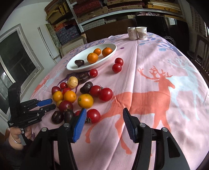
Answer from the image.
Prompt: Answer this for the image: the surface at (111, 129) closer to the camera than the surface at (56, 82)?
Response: Yes

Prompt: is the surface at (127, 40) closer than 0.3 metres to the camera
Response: No

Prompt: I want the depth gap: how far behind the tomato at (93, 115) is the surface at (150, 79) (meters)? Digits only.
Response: 0.041

